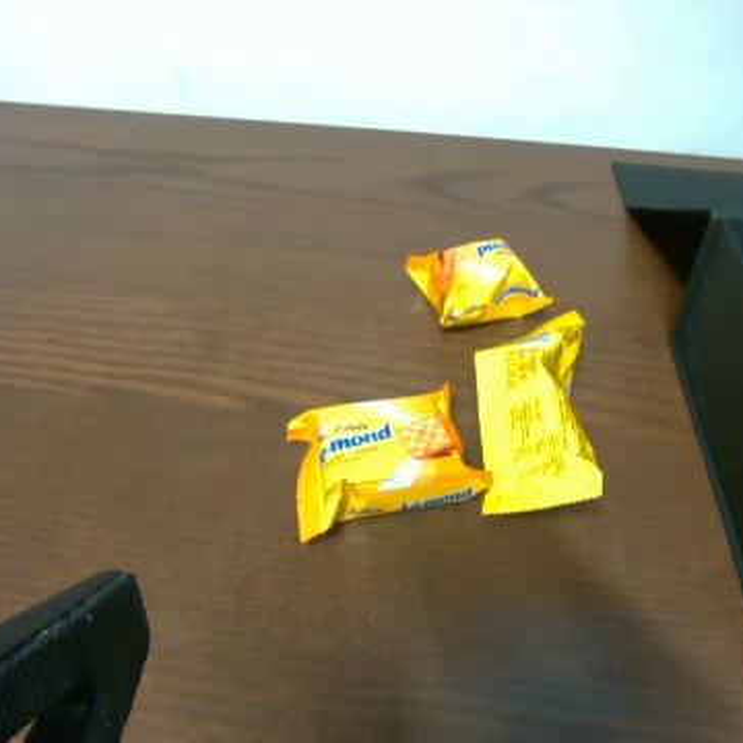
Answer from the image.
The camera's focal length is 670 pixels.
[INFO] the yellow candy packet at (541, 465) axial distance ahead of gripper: 16.3 centimeters
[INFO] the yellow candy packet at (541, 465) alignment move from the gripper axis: right by 3.9 centimeters / down by 8.5 centimeters
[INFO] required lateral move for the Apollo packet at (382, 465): left
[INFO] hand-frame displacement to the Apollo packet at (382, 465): left by 2.6 centimeters / down by 8.2 centimeters / forward by 15.9 centimeters
